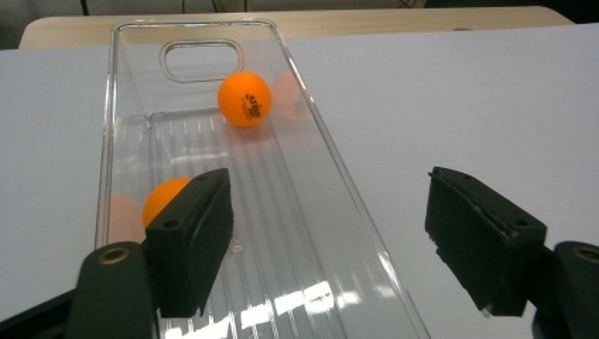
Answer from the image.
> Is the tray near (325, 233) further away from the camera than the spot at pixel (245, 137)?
no
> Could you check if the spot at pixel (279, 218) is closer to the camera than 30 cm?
yes
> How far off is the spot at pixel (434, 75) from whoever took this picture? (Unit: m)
I'd estimate 0.326 m.
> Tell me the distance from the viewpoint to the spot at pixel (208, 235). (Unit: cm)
It's roughly 7.9 cm from the lens.
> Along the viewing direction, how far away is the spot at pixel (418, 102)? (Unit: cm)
The depth is 29.3 cm.
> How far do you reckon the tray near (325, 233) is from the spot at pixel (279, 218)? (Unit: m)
Best guess: 0.032 m.
